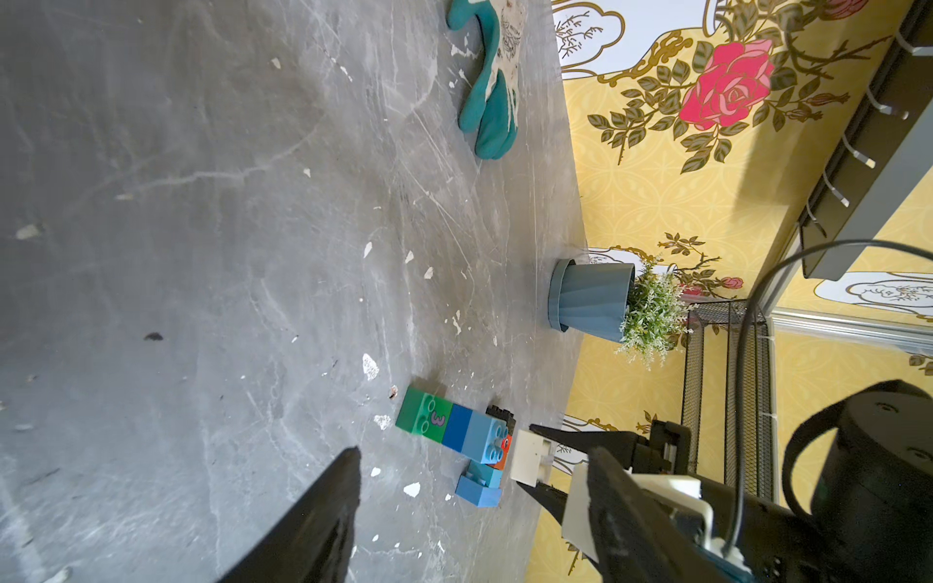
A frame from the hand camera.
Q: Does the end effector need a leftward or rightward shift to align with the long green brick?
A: Left.
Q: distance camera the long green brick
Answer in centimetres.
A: 26.8 cm.
